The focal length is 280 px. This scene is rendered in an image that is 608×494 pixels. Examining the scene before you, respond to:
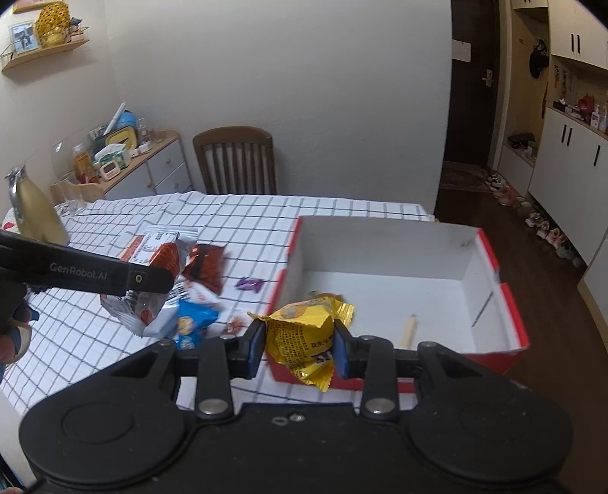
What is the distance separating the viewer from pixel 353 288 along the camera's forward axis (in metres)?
0.414

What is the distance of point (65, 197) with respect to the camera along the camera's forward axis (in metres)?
0.717

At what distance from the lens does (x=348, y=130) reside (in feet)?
3.607

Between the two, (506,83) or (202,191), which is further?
(506,83)

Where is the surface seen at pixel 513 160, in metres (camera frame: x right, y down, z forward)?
(1.944, -0.891, 1.900)

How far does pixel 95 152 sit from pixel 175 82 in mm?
480

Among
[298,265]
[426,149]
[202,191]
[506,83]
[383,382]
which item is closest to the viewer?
[383,382]

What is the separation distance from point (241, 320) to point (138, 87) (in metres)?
1.339

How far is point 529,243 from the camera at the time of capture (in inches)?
59.41

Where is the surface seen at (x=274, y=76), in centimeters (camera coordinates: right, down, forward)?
(-9.7, -74.6, 98.7)

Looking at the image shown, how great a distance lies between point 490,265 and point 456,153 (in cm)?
267.9

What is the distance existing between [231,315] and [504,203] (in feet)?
7.872

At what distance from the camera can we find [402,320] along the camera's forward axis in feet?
1.193

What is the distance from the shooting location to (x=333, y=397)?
294mm

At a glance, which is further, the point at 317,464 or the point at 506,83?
the point at 506,83

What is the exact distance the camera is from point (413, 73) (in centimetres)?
88.3

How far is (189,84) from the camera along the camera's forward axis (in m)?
1.030

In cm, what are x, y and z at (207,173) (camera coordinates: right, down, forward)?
(-44.6, -41.6, 129.2)

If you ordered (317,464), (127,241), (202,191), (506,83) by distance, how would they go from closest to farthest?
(317,464) < (127,241) < (202,191) < (506,83)

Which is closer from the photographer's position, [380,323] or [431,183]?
[380,323]

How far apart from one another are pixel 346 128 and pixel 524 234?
1581 millimetres

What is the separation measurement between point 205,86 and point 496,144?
8.561ft

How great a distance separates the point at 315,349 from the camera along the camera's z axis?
12.4 cm
